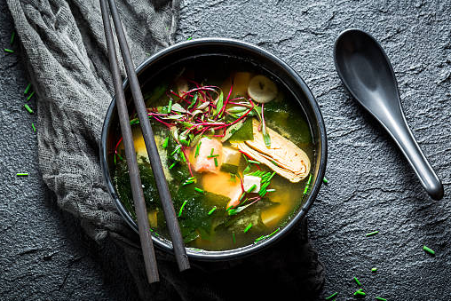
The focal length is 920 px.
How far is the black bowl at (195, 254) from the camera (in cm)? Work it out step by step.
Opposite edges: (99, 149), (327, 149)
Real size across the line of sight ~ 14.6 cm
Size in the image = 327 - 99 = 228 px
Depth = focal length * real size / size in the image = 920 * 14.6 / 228 = 58.9 cm
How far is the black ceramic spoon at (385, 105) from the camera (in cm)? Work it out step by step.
Opposite edges: (348, 29), (434, 199)
Real size across the line of sight ~ 13.4 cm
Size in the image = sqrt((434 - 348)**2 + (199 - 29)**2) = 191 px
Depth = focal length * real size / size in the image = 920 * 13.4 / 191 = 64.5 cm
